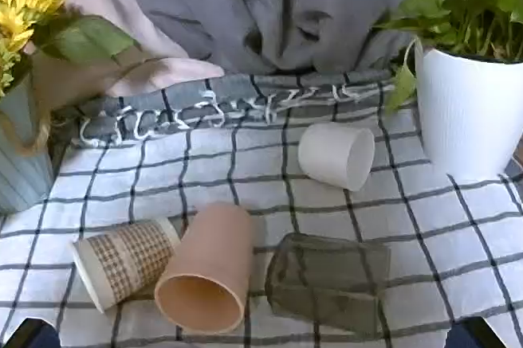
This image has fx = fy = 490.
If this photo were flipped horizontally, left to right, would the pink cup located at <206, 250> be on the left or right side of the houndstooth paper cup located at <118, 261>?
left

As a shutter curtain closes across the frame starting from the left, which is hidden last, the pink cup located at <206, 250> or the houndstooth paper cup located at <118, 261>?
the pink cup

